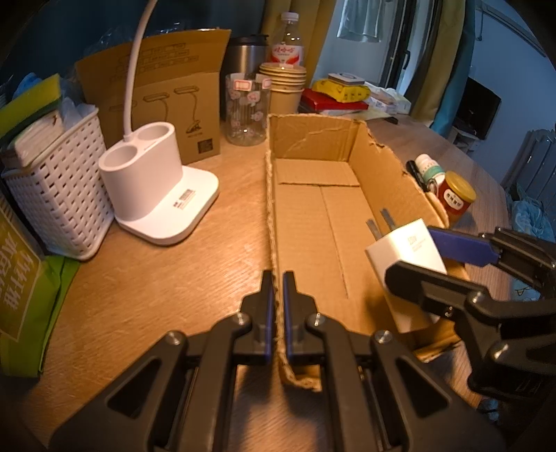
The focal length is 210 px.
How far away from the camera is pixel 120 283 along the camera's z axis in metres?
0.14

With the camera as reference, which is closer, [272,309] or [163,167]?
[272,309]

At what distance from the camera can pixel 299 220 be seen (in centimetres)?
20.7

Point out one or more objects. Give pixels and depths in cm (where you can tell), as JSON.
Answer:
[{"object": "steel flask", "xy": [248, 56], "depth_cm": 25.8}, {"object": "green packet", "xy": [21, 278]}, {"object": "white woven basket", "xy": [58, 194]}, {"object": "glass", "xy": [246, 111]}, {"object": "cardboard sleeve", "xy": [173, 104], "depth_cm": 19.2}, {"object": "charger", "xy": [406, 250], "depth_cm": 9.4}]

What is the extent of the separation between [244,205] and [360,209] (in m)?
0.13

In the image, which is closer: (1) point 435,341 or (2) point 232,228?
(1) point 435,341

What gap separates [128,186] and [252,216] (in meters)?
0.12

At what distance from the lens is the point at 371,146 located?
217 millimetres

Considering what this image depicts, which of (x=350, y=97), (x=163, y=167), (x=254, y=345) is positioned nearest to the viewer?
(x=254, y=345)

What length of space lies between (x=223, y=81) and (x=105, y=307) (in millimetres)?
344

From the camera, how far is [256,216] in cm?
20.8

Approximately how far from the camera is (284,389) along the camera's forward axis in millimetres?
111

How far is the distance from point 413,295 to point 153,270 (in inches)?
7.29

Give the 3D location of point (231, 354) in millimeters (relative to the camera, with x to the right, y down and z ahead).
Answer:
(-16, 45, 62)

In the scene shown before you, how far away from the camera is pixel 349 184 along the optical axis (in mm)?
248

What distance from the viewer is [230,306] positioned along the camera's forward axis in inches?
5.80

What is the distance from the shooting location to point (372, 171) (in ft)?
0.71

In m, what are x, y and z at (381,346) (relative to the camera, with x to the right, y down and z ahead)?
(0.038, 0.044, 0.060)
